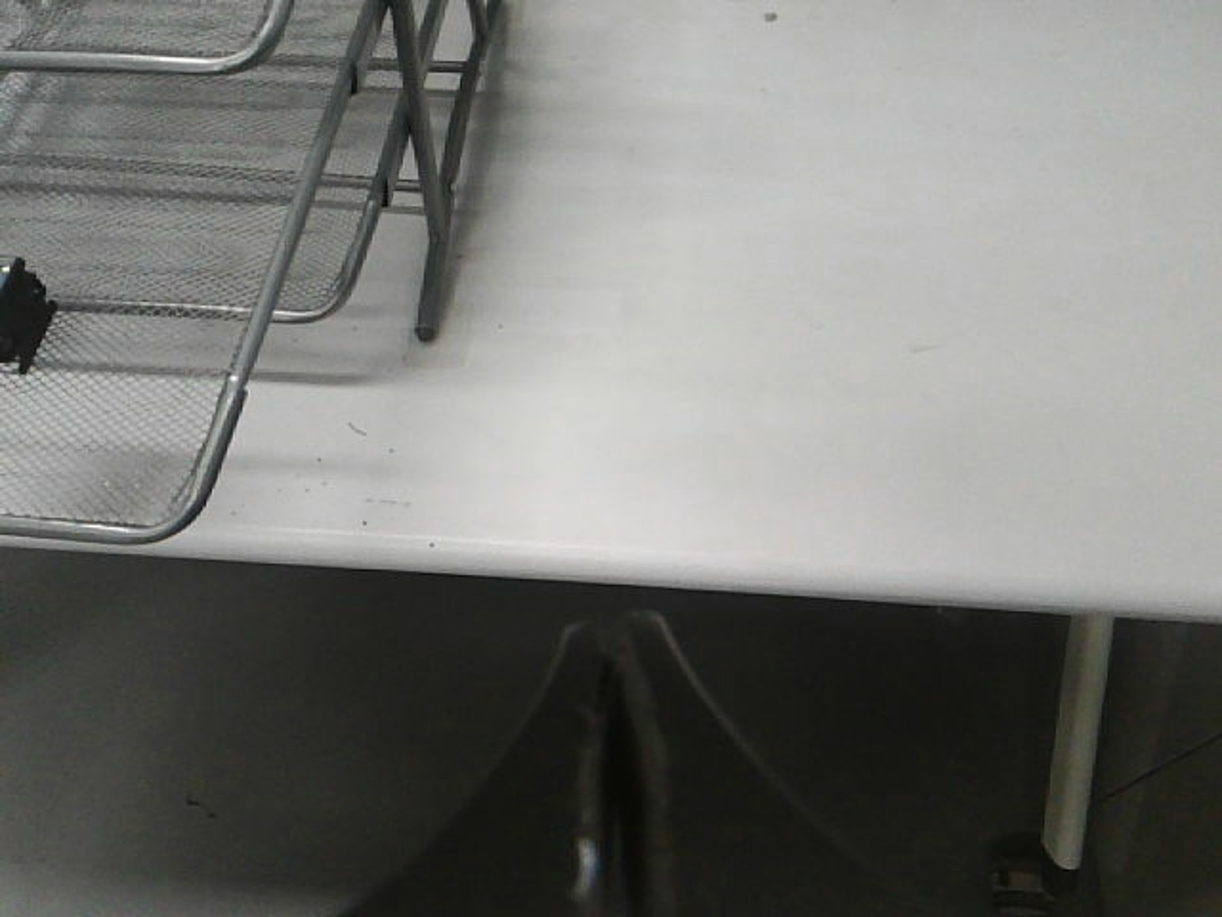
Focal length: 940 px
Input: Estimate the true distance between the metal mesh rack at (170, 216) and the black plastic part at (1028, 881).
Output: 941mm or so.
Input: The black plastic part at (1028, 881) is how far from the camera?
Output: Maybe 921mm.
